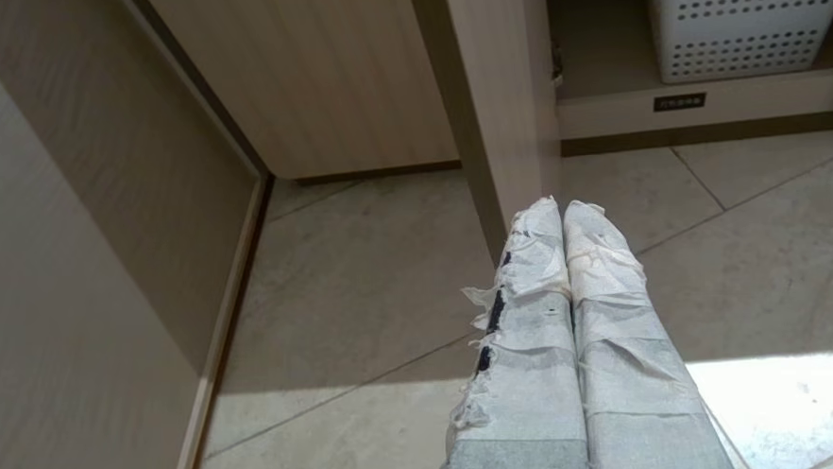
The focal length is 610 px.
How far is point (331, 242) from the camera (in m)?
0.942
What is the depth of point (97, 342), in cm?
63.6
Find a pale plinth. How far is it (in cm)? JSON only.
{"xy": [756, 96], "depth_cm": 86.4}
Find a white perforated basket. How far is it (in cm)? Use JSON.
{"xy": [744, 17], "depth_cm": 81.4}
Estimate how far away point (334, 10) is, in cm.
70.8
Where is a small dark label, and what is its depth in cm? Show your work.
Pixel: (678, 101)
Endpoints: (654, 104), (705, 99)
Size in the image = √((705 - 654)² + (104 - 99)²) = 51 px
Physical size ≈ 7.1 cm
Distance from the camera = focal length × physical size / size in the image = 610 × 7.1 / 51 = 84.9 cm
